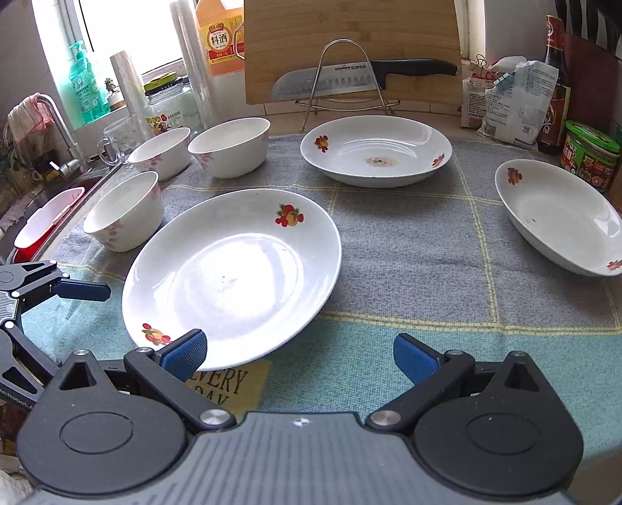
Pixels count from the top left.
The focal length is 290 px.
Question: how far away is point <536, 289> from point <159, 101>
Give it in mm.
Answer: approximately 629 mm

Question: how far away is point <103, 288> from point <413, 300>
Give it in mm.
Answer: approximately 266 mm

Question: how far away is point <76, 344> from point <280, 211>
Give it in mm.
Answer: approximately 238 mm

Question: What is the depth value of point <341, 383>, in mm?
Answer: approximately 163 mm

Question: For this image, determine the depth of point <103, 288>. Give it in mm.
Answer: approximately 223 mm

